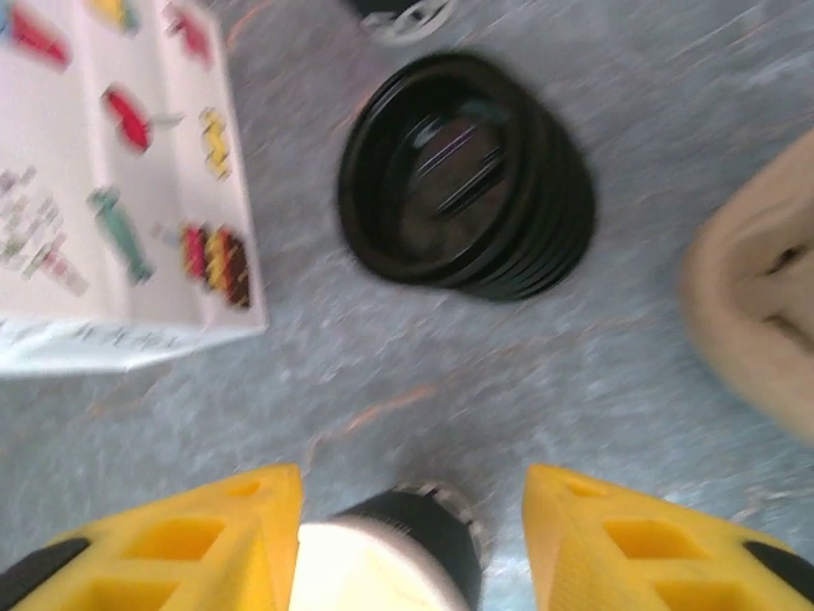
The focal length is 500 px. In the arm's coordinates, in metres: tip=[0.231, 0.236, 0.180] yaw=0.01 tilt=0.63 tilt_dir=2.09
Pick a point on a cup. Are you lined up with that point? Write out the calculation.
Cup: pixel (383, 567)
Going straight down, the gripper lands at: (525, 399)
Error right in the image ≈ -0.030 m
Error up in the image ≈ -0.041 m
Image right, in the arm's axes = (cos(yaw), sin(yaw)) = (cos(0.01), sin(0.01)) = (1.000, 0.010)
Image up, in the arm's axes = (-sin(yaw), cos(yaw)) = (-0.010, 1.000)
Move = error right · image right + error up · image up = -0.030 · (1.000, 0.010) + (-0.041) · (-0.010, 1.000) = (-0.030, -0.041) m
Goal = tip + move = (0.231, 0.236) + (-0.030, -0.041) = (0.201, 0.195) m
Distance to move = √((-0.030)² + (-0.041)²) = 0.051 m
Lined up (within 0.02 m)? 0.051 ≥ 0.02, so no
